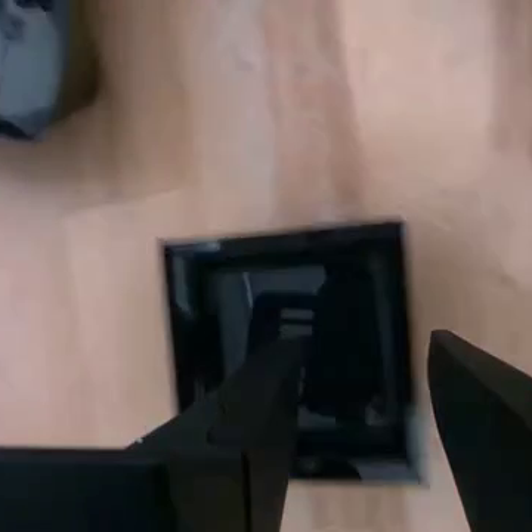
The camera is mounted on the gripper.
how far is the small square plate at pixel (349, 348) in front of gripper along the direction its pointing
(Unit: cm) Reply in plain English.
I'd say 1.3 centimetres.
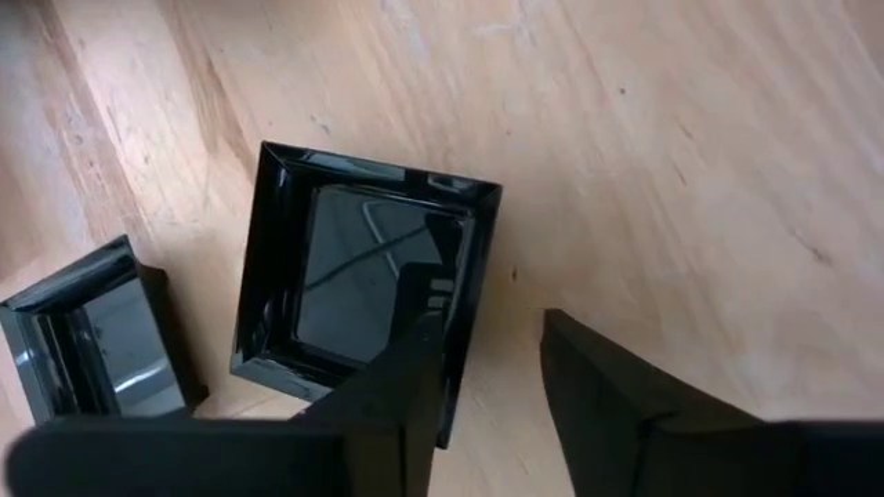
how far is the small square plate at pixel (361, 276) in front of gripper along the direction its pointing
(Unit: cm) Reply in plain English.
I'd say 1.1 centimetres.
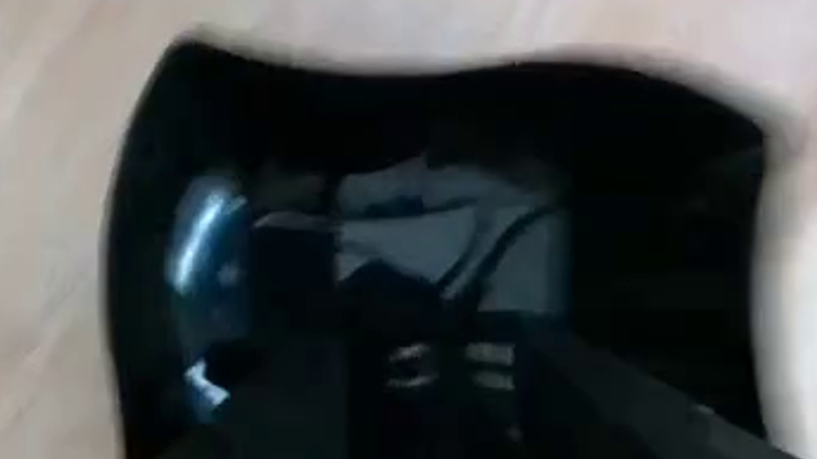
how far is the glossy black wavy-edged square plate at pixel (606, 184) in front of gripper along the direction its pointing
(Unit: cm) Reply in plain English.
I'd say 2.4 centimetres.
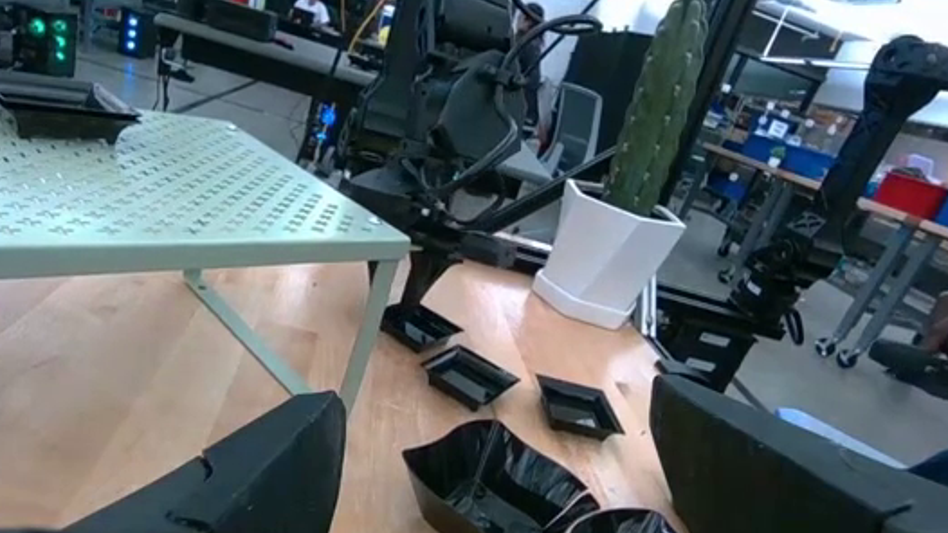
how far is the wavy-edged plates at pixel (487, 488) in front of gripper along the direction its pointing
(Unit: cm) Reply in plain English.
I'd say 20.1 centimetres.
